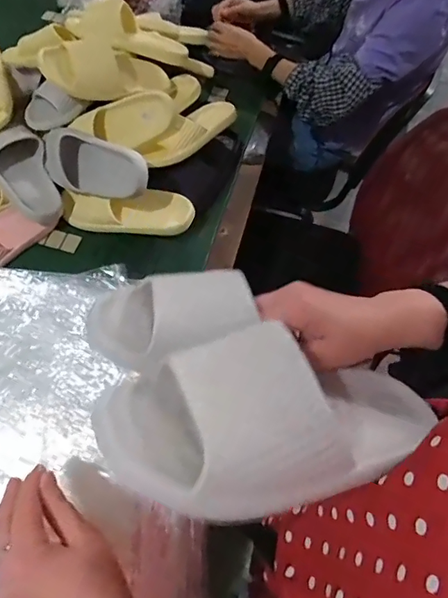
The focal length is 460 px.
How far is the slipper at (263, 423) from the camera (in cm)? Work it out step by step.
Edges: (115, 480), (392, 379)
Actual size across the view ≈ 21.0 cm
Size in pixels = √((392 − 115)² + (480 − 379)²) = 295 px
Depth = focal length × actual size / size in pixels = 460 × 21.0 / 295 = 32.7 cm
